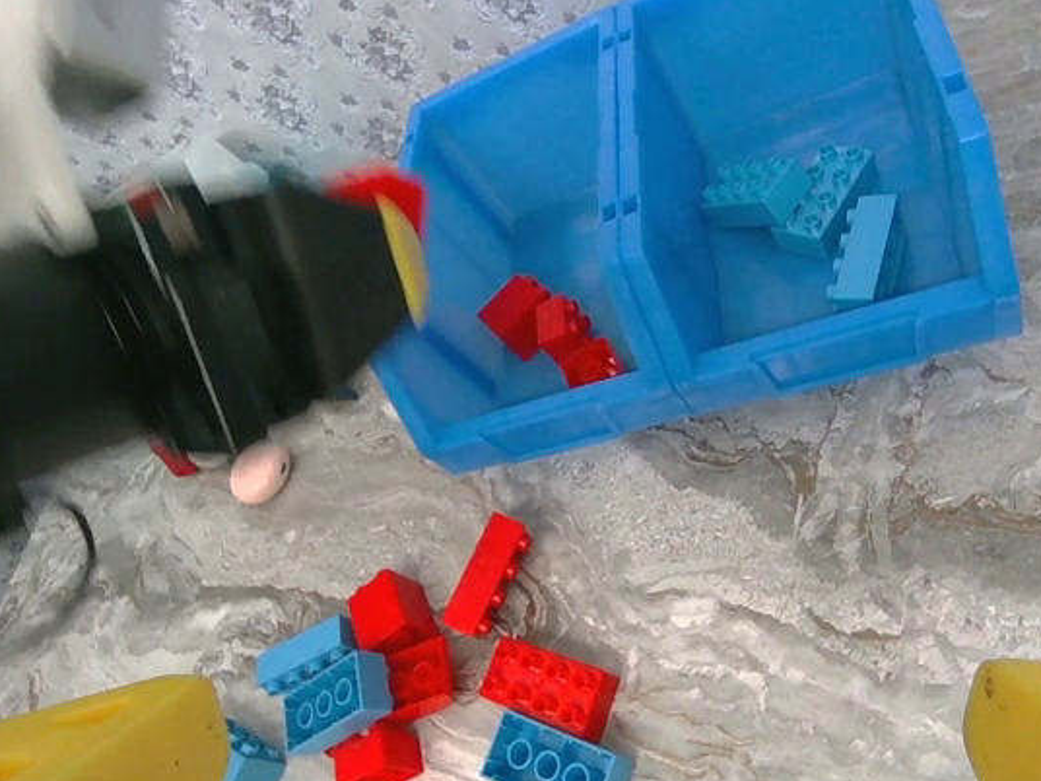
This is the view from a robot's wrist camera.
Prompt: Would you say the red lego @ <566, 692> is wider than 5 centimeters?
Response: No.

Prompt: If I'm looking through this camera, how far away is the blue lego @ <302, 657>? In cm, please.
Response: 42.9 centimeters.

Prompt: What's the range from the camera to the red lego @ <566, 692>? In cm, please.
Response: 35.7 centimeters.

